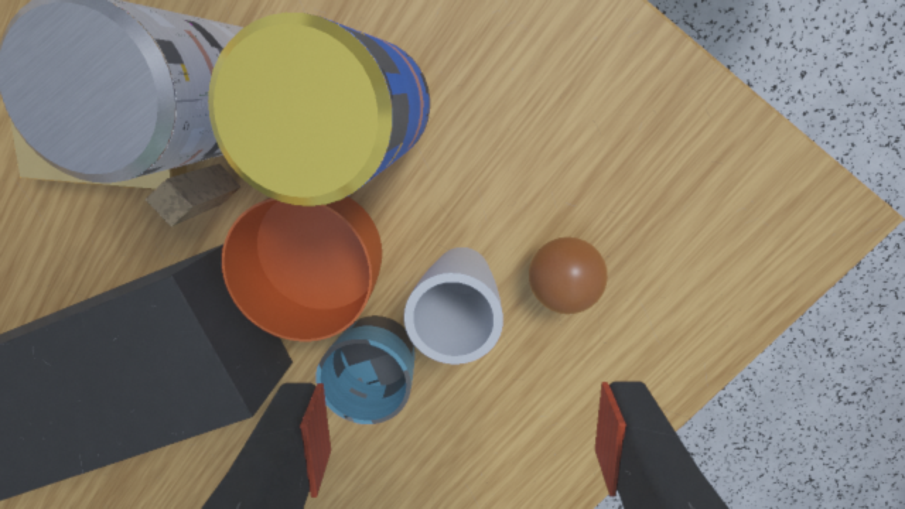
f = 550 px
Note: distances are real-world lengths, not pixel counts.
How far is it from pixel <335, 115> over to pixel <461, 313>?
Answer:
6.1 in
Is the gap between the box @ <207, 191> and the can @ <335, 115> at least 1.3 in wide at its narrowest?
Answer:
yes
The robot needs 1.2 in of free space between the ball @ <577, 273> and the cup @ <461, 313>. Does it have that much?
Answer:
no
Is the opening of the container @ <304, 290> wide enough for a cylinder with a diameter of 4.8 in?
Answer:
no
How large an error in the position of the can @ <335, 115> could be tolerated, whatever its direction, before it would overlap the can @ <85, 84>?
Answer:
0.5 in
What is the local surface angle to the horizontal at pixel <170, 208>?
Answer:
0 degrees
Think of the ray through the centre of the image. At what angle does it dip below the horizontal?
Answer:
72 degrees
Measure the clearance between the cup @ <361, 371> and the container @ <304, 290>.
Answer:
0.2 in
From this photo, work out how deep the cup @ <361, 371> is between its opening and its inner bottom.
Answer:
1.3 in
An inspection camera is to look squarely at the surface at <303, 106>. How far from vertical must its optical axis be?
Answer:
0 degrees
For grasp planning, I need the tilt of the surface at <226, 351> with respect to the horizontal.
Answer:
90 degrees
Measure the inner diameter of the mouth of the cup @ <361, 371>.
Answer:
2.0 in
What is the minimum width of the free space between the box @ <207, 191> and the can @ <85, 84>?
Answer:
0.4 in
